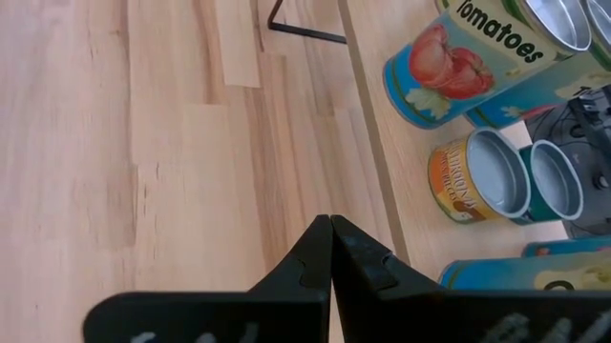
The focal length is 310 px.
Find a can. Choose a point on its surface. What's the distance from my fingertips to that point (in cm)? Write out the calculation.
Where the fingertips would meet: pixel (334, 226), depth ≈ 10.9 cm
Can: pixel (478, 175), depth ≈ 20.3 cm
Forward = object depth - fingertip depth = 20.3 - 10.9 = 9.4 cm
Right of the fingertips ≈ 10.4 cm
Down from the fingertips ≈ -1.7 cm
Distance = √(forward² + right² + down²) = √(9.4² + 10.4² + (-1.7)²) = 14.1 cm
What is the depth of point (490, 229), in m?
0.24
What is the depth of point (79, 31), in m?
0.29
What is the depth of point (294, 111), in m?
0.37
